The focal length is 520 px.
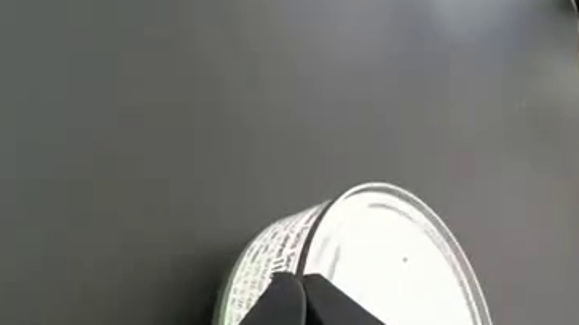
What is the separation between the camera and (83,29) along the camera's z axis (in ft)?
0.53

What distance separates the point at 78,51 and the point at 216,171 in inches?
2.21

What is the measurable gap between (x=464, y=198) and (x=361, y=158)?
7.6 cm

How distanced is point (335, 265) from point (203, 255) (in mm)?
43

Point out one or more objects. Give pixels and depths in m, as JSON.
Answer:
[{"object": "can", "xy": [389, 298], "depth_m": 0.151}]

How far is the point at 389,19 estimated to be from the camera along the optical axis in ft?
0.96

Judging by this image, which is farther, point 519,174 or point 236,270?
point 519,174

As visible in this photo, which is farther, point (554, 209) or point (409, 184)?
point (554, 209)

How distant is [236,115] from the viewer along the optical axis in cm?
18.9

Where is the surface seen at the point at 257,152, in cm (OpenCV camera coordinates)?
(-1.2, -0.3, 18.9)

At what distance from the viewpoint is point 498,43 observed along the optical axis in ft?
1.25

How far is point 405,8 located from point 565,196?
0.555ft

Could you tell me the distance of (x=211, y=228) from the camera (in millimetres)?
162

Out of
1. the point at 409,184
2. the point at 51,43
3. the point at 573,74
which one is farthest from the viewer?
the point at 573,74

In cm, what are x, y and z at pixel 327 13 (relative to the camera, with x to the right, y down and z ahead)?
(1.7, -7.0, 25.4)

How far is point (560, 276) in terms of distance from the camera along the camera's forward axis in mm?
309

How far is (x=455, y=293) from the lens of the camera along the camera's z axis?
0.552ft

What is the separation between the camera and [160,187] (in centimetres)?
15.6
